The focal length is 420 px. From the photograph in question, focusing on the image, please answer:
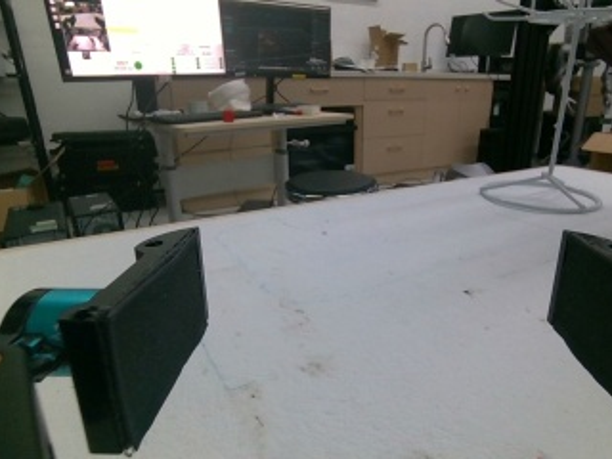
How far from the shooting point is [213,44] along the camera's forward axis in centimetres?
173.4

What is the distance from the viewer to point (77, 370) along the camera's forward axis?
6.3 cm

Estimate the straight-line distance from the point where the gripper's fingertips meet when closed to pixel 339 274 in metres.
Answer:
0.204

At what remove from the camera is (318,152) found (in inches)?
97.13

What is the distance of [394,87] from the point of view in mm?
2577

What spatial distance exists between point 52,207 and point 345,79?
164.0cm

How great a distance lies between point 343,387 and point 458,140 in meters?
3.002

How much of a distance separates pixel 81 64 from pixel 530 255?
1.614 metres

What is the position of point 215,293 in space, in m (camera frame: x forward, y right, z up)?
(0.294, -0.062, -0.044)

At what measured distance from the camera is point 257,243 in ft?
1.242

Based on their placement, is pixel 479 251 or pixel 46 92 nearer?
pixel 479 251

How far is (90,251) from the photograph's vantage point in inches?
14.57

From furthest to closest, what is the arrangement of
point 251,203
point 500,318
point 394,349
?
point 251,203 → point 500,318 → point 394,349

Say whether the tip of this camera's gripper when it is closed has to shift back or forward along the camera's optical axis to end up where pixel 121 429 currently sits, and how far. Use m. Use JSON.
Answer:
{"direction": "back", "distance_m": 0.047}

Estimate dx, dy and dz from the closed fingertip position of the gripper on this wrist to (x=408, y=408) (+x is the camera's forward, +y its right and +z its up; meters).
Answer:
(0.071, 0.028, -0.073)

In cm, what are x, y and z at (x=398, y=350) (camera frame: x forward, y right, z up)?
(22.3, 5.1, -6.6)

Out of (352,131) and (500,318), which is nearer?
(500,318)

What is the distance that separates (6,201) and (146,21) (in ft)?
3.992

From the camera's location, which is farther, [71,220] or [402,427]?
[71,220]

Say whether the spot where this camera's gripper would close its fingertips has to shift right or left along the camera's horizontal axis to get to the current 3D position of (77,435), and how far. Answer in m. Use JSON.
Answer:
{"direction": "left", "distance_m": 0.113}

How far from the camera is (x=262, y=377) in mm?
208

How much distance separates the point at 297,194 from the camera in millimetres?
1355

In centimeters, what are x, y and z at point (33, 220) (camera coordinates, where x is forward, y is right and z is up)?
(145.2, -90.8, 2.9)

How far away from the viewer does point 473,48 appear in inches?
112.36

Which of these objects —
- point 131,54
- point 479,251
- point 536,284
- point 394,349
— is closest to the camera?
point 394,349

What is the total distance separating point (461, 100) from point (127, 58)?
2161mm

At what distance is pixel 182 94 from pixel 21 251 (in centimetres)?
174.6
